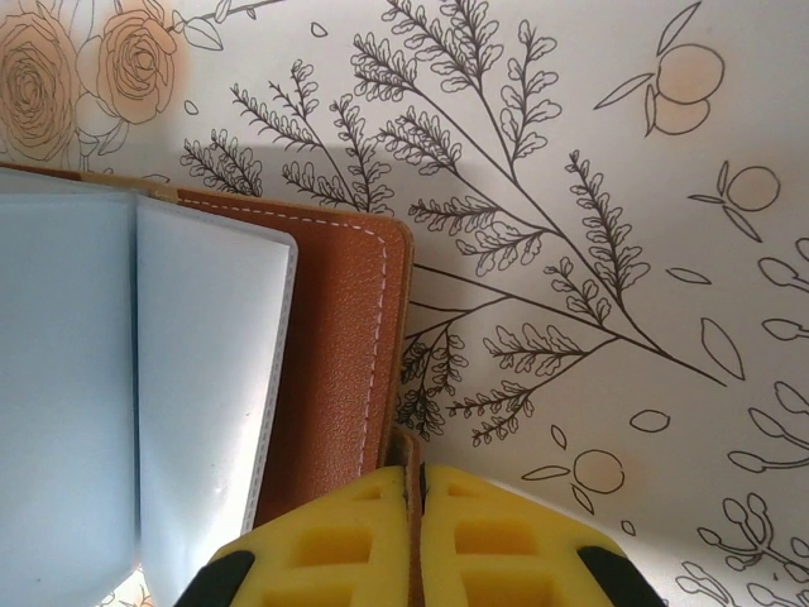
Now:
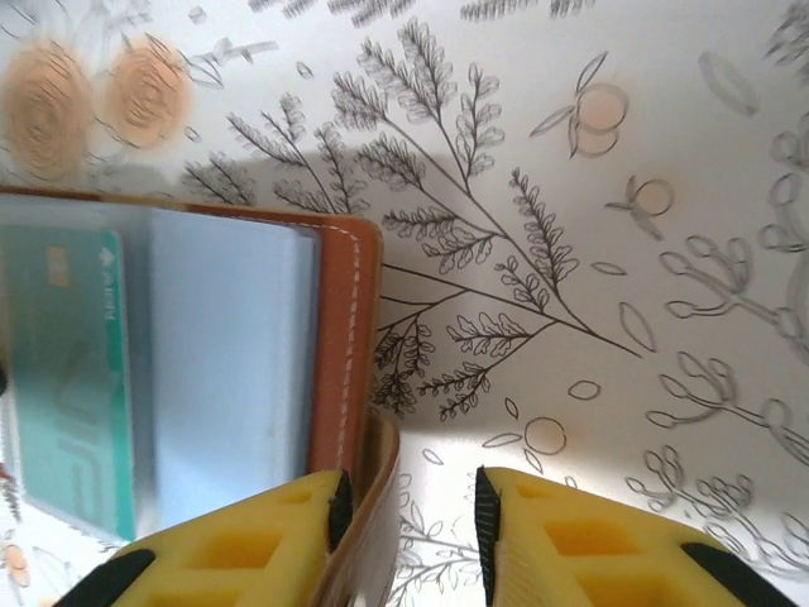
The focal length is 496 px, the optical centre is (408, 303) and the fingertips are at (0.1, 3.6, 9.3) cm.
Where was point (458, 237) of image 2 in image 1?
[500, 232]
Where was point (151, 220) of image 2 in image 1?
[137, 209]
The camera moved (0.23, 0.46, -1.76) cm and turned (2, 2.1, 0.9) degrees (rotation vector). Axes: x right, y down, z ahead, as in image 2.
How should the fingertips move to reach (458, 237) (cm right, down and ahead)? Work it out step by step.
Match in image 1: (500, 232)
Lens distortion: small
Without the rotation = (500, 232) rotated by (-2, -2.1, -0.9) degrees = (480, 249)
Disparity in x = 480 - 458 = 22 px
Pixels from centre = 480 - 408 = 72 px
Depth = (focal length * move right - pixels from centre * move ahead) / disparity = (496 * 0.23 - 72 * (-1.76)) / 22 = (114.08 - (-126.72)) / 22 = 240.8 / 22 = 10.9 cm
Right of the camera = (x - centre x) * depth / focal length = (458 - 408) * 10.9 / 496 = 1.1 cm
Down from the camera = (y - centre y) * depth / focal length = (237 - 303) * 10.9 / 496 = -1.5 cm
Offset = (right, down, depth) - fingertips = (1.1, -1.5, 10.9) - (0.1, 3.6, 9.3) = (1.0, -5.1, 1.6) cm
Would closing now pinch that exact spot? no
